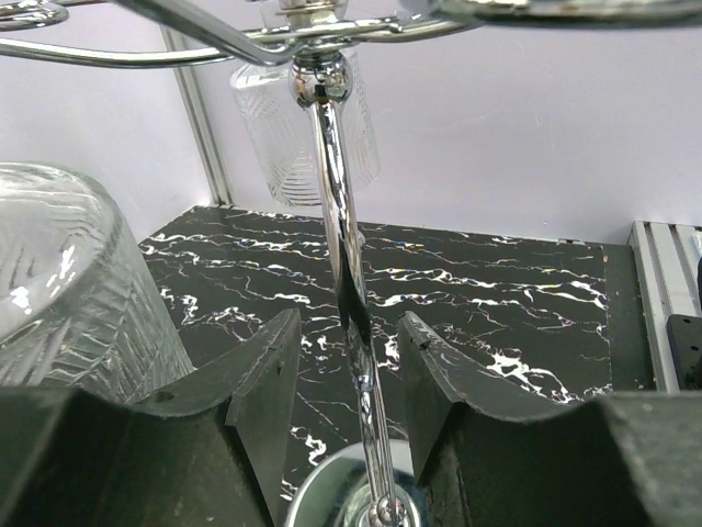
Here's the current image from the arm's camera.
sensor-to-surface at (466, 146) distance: 65 centimetres.
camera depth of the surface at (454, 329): 47 centimetres.
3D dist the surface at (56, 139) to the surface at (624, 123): 76 centimetres.
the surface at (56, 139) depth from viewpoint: 58 centimetres.
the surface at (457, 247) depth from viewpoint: 60 centimetres.
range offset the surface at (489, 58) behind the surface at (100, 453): 53 centimetres.
